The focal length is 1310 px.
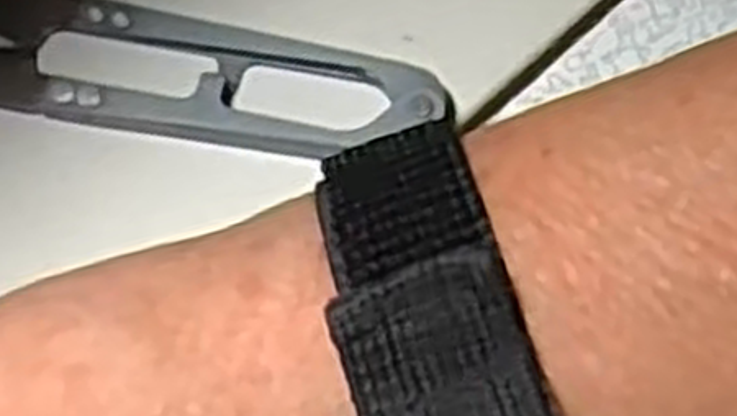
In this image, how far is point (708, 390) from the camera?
0.506 feet

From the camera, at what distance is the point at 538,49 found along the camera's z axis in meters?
0.231

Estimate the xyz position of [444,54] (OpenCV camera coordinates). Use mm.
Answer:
(14, -27, 233)

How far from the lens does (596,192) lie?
159 mm

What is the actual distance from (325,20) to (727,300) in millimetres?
109

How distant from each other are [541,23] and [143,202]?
7.6 centimetres

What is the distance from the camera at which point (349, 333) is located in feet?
0.495

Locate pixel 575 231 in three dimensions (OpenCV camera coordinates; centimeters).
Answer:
(2.5, 0.3, 15.8)

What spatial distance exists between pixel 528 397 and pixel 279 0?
11.3 centimetres

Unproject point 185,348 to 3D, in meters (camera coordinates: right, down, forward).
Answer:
(-0.021, 0.017, 0.161)

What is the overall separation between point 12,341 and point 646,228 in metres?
0.077

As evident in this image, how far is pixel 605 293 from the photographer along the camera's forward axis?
15.5 cm

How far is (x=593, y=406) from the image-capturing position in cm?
15.6

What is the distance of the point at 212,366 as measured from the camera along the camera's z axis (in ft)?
0.526

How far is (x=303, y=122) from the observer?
22.4cm

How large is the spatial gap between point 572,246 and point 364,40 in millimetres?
89

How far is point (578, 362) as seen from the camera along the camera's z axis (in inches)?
6.14

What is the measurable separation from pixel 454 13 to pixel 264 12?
3.4 cm
